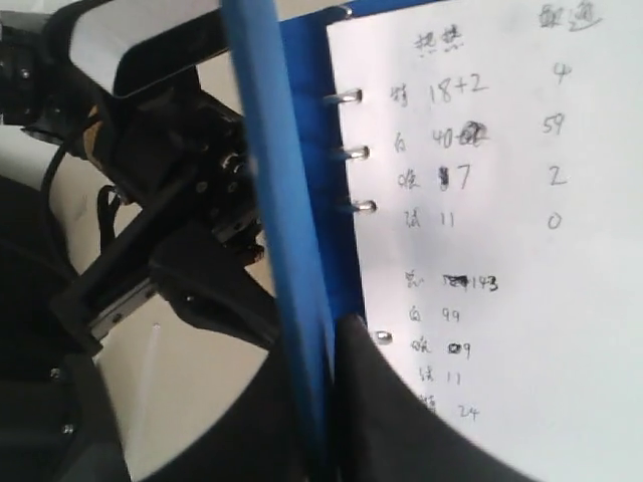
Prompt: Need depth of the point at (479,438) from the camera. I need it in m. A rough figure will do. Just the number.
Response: 0.18

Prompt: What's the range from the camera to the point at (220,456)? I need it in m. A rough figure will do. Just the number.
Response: 0.07

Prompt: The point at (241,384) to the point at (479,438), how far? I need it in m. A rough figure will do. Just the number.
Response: 0.20

